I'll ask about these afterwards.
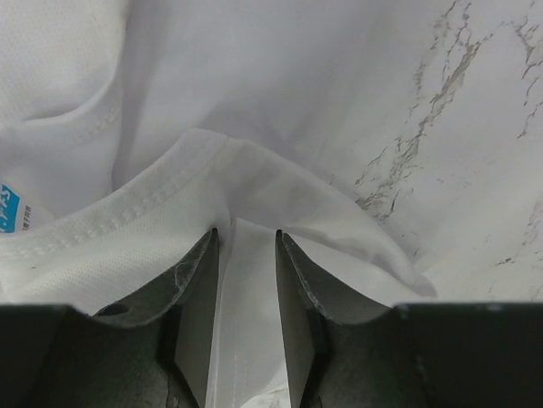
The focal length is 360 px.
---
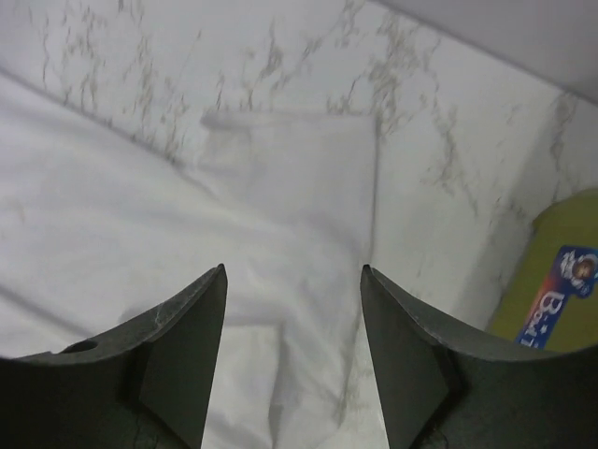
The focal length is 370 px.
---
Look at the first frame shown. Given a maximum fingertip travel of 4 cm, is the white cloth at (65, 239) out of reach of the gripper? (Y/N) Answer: Y
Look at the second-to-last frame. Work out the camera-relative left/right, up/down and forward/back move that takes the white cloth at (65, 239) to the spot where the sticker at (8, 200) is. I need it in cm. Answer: 1.8 cm to the left / 1.4 cm up / 0.5 cm back
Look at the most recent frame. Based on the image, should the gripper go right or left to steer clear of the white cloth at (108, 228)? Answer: right
